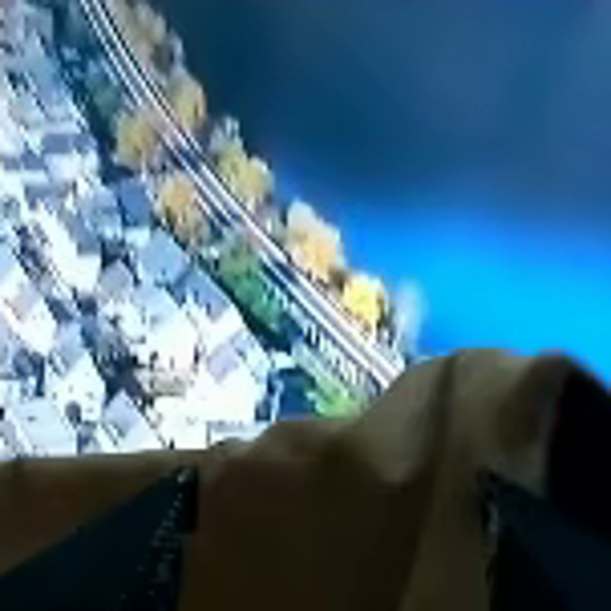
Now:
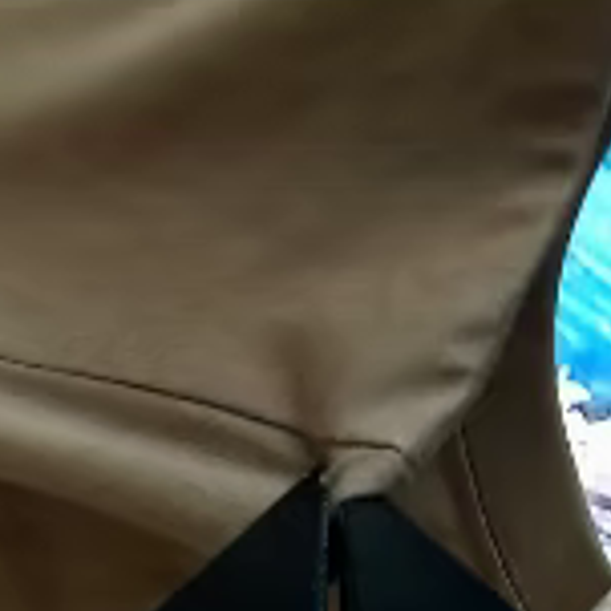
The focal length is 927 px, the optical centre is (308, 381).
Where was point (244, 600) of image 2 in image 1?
on the gripper
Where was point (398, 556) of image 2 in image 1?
on the gripper
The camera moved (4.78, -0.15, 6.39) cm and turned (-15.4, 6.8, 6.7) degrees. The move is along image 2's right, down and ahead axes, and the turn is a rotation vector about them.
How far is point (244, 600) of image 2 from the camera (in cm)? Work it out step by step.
Same point in image 1: it moves with the camera, so can't triangulate
Depth by eye ~ 11.4 cm
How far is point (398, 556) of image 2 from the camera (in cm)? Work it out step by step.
Same point in image 1: it moves with the camera, so can't triangulate
Depth by eye ~ 12.7 cm
